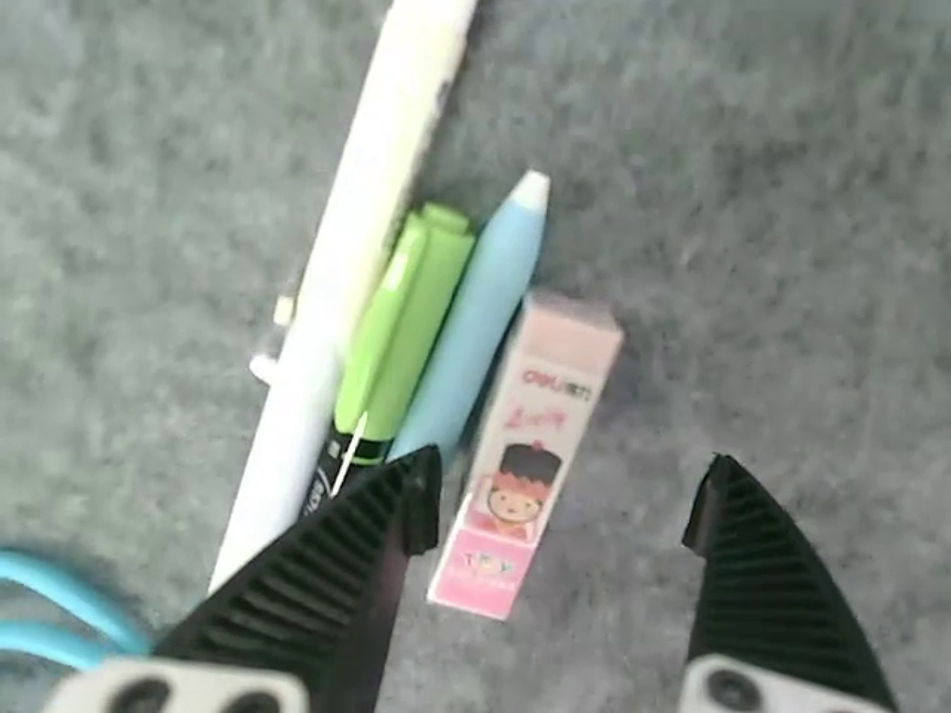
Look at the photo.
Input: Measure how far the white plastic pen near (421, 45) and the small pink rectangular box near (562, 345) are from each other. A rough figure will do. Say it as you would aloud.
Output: Two inches.
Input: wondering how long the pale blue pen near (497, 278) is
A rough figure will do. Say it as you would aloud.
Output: Two inches.
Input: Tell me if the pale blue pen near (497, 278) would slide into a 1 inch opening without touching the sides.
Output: Yes.
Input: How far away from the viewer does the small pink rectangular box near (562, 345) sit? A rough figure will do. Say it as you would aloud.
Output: Five inches.
